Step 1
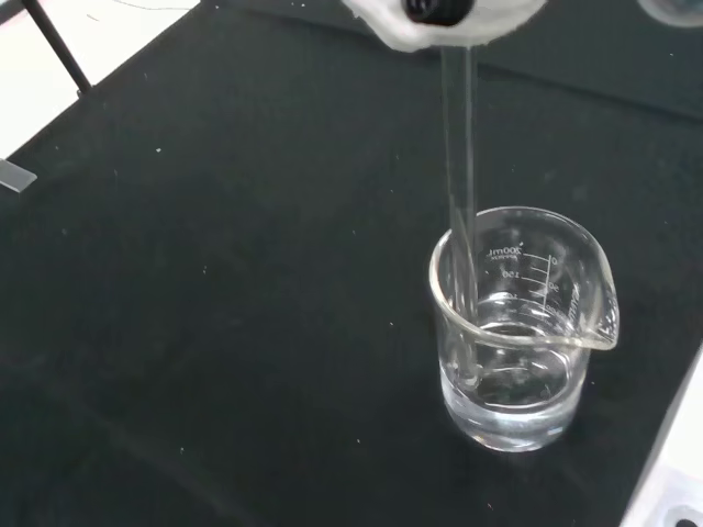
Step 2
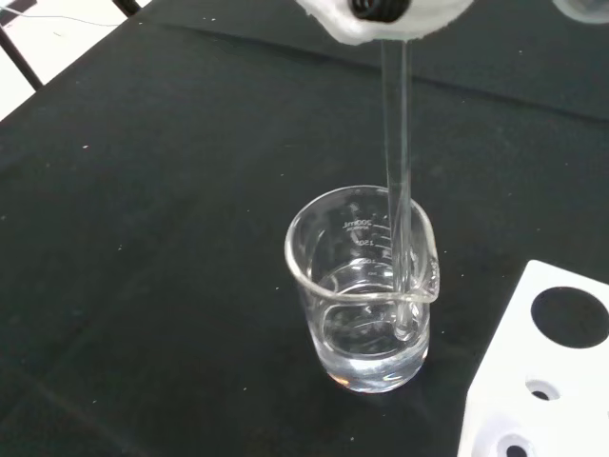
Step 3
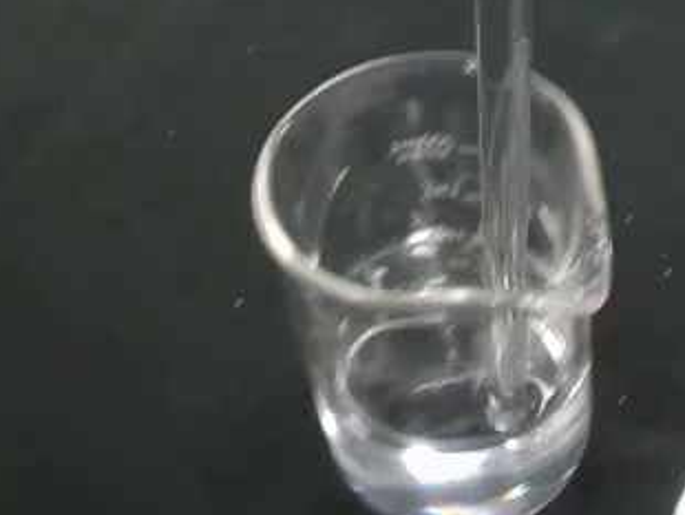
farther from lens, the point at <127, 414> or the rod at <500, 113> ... point at <127, 414>
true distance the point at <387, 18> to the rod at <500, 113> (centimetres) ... 15.4
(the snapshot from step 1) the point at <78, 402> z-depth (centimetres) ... 36.2
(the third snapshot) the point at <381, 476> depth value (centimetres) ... 30.8
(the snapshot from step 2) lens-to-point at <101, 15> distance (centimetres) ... 206.3
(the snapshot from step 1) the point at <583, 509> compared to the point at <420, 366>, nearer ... point at <583, 509>
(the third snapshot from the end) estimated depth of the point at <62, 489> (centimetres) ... 33.2
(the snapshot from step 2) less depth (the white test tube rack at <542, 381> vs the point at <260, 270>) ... white test tube rack at <542, 381>
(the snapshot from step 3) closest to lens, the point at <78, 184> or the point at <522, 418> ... point at <522, 418>
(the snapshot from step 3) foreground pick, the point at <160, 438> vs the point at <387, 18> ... point at <160, 438>
